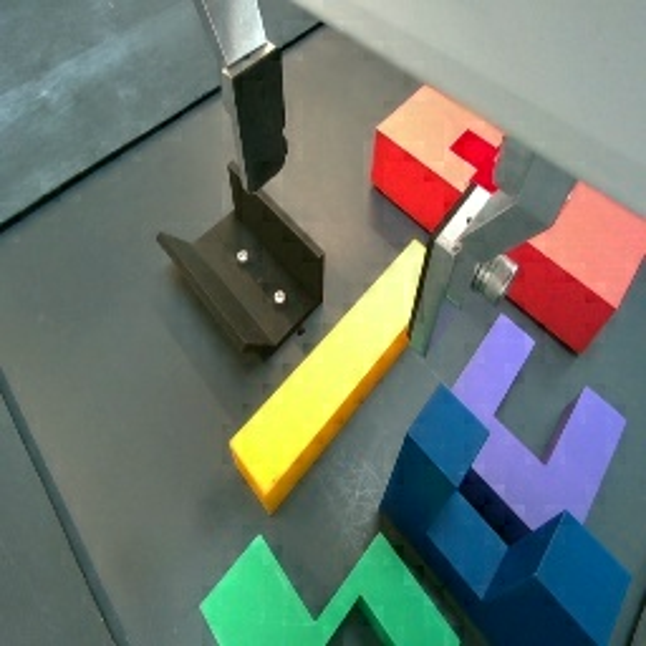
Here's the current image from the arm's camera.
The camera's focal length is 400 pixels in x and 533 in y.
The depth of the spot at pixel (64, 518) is 27.3 cm.
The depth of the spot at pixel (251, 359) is 32.8 cm.
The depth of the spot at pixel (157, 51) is 45.0 cm.
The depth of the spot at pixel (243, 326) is 31.0 cm.
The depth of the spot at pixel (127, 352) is 33.0 cm.
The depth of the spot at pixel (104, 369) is 32.2 cm.
